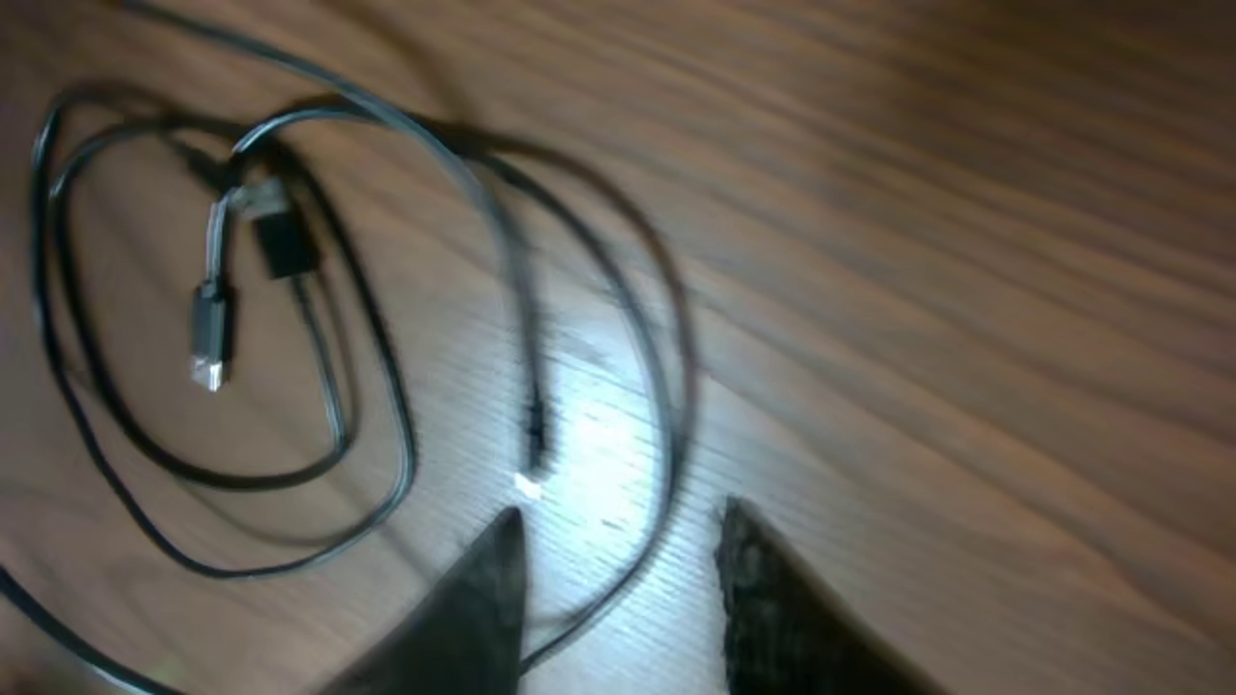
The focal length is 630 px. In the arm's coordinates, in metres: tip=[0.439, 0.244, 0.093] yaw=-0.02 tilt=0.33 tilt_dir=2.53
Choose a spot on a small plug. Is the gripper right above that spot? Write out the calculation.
Small plug: at (213, 298)
Spot straight below the gripper: (708, 379)
Offset right in the picture: about -0.182 m
Offset up in the picture: about 0.017 m
Picture right, in the arm's axes = (cos(yaw), sin(yaw)) = (cos(-0.02), sin(-0.02)) = (1.000, -0.020)
Picture up, in the arm's axes = (-sin(yaw), cos(yaw)) = (0.020, 1.000)
Move = offset right * picture right + offset up * picture up = -0.182 * (1.000, -0.020) + 0.017 * (0.020, 1.000) = (-0.182, 0.021) m
Goal = tip + move = (0.439, 0.244) + (-0.182, 0.021) = (0.257, 0.265) m
Length of the move = sqrt((-0.182)^2 + 0.021^2) = 0.183 m
Lined up (within 0.02 m)? 0.183 >= 0.02, so no
